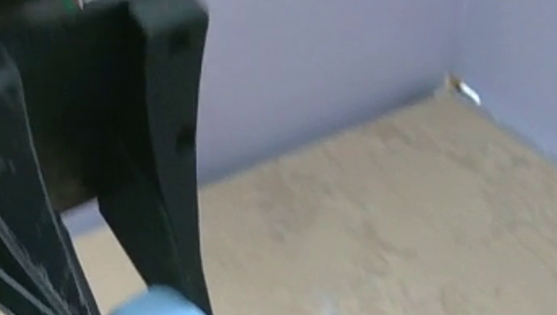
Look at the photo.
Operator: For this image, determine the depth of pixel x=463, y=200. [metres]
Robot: 0.821
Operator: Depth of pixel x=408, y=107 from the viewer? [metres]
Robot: 0.954
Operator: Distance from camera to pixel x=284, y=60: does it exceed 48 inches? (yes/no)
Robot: no
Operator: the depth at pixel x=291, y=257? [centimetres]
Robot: 74.6
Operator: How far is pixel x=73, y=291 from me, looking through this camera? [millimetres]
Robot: 197
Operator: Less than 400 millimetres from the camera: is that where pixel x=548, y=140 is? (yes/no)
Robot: no
